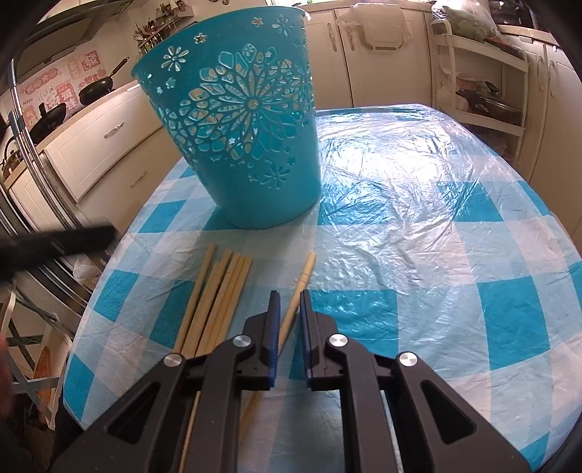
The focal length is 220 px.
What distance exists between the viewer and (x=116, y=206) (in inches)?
35.56

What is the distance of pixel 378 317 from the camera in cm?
11.2

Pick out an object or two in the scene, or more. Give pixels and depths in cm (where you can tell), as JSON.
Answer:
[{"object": "blue cut-out plastic basket", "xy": [251, 120], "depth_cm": 11.5}, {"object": "single chopstick", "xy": [300, 287]}, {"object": "white shelf rack", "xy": [484, 84]}, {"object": "blue-and-white checked tablecloth", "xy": [418, 218], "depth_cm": 15.1}]

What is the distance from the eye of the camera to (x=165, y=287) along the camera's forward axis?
0.541 feet

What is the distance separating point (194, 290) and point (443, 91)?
3.047 ft

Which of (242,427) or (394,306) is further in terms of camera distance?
(394,306)

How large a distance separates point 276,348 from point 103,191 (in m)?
1.219

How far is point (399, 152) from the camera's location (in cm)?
21.7

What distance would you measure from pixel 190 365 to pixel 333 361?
5.2 cm

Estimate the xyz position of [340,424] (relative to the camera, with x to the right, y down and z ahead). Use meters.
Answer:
(0.023, 0.084, 0.077)

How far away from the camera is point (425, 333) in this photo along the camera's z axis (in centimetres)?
9.6

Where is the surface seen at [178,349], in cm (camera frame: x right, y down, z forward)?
(-7.4, 6.9, 12.1)

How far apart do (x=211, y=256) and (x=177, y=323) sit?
0.062 metres

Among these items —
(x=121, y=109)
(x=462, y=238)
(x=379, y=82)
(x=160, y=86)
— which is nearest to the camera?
(x=160, y=86)

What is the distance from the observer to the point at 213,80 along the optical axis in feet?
0.295

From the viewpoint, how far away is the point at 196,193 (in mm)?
258

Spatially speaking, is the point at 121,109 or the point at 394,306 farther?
the point at 121,109

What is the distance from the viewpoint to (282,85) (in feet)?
0.353
